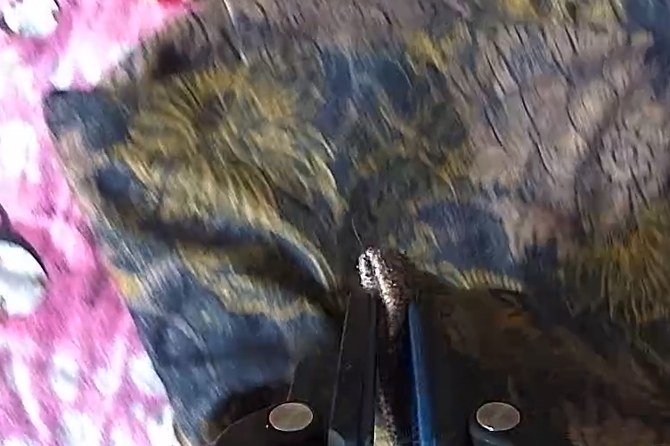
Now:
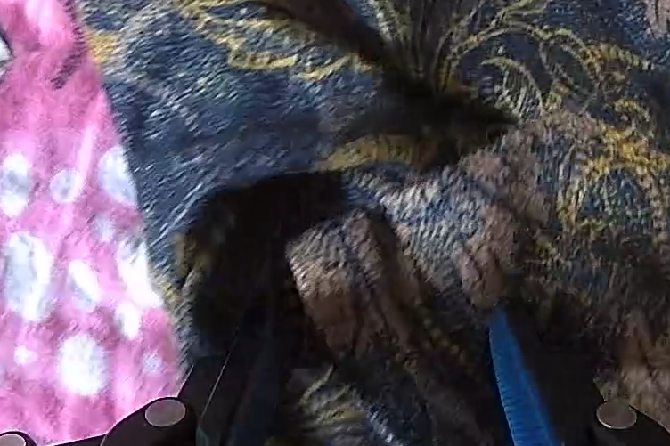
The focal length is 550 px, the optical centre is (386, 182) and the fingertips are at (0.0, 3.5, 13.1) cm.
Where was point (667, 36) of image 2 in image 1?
[525, 259]
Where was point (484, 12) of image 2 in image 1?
[390, 259]
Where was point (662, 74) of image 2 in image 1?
[519, 292]
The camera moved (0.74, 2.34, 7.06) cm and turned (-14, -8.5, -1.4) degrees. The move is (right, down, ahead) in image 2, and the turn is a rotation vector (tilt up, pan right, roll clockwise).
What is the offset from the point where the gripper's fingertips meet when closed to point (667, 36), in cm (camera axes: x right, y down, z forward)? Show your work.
Same point in image 1: (525, 259)
Lens distortion: too large to triangulate
Estimated depth ≈ 14.1 cm
Right of the camera ≈ 8.2 cm
Down from the camera ≈ -4.3 cm
Offset = (right, down, depth) - fingertips = (8.2, -4.3, 14.1) - (0.0, 3.5, 13.1) = (8.2, -7.8, 1.0) cm
Between the fingers? no
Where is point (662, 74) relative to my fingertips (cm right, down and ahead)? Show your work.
Same point in image 1: (519, 292)
Lens distortion: too large to triangulate
Estimated depth ≈ 13.8 cm
Right of the camera ≈ 7.7 cm
Down from the camera ≈ -3.0 cm
Offset = (right, down, depth) - fingertips = (7.7, -3.0, 13.8) - (0.0, 3.5, 13.1) = (7.7, -6.5, 0.7) cm
Between the fingers? no
